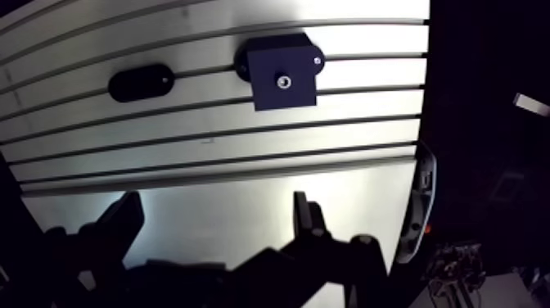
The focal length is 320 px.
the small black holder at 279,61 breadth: 11.1 cm
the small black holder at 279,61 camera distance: 33.6 cm
